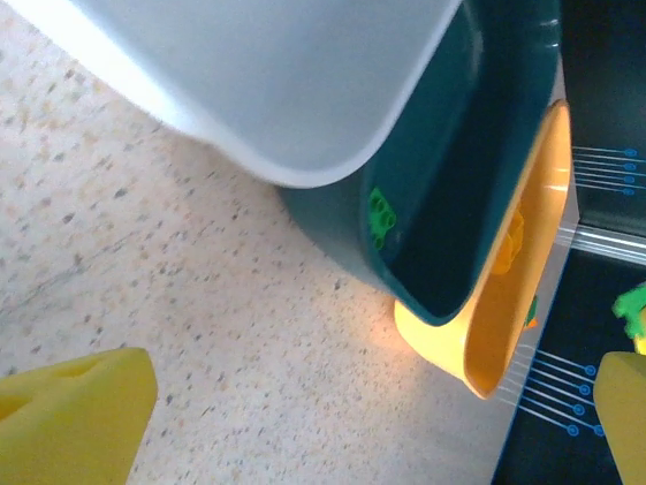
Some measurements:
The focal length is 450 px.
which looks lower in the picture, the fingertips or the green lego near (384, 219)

the fingertips

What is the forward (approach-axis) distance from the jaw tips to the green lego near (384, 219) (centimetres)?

16.7

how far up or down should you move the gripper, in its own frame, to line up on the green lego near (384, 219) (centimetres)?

down by 5.4

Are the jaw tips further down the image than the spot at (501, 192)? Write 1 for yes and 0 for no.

1

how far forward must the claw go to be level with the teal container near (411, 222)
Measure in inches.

8.5

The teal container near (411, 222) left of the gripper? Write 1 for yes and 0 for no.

0

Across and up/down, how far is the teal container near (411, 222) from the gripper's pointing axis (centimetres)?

right by 2.7 and down by 8.4

